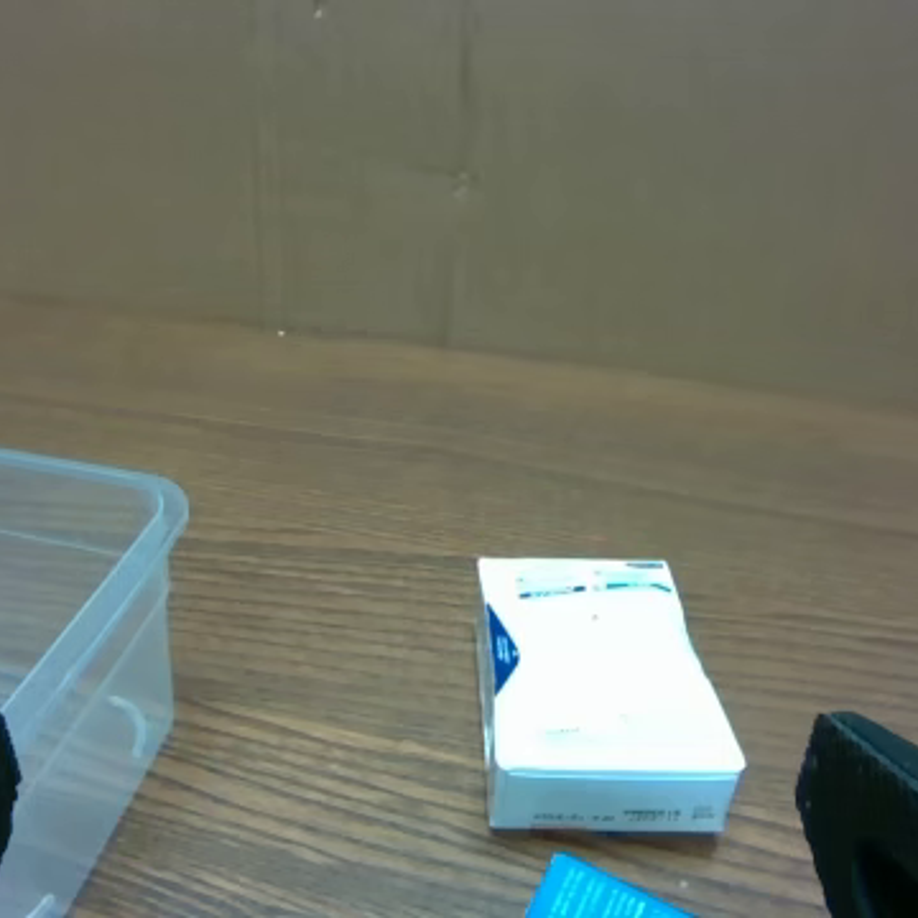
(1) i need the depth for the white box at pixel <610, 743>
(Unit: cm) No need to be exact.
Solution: ~27 cm
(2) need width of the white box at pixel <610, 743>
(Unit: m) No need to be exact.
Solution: ~0.08 m
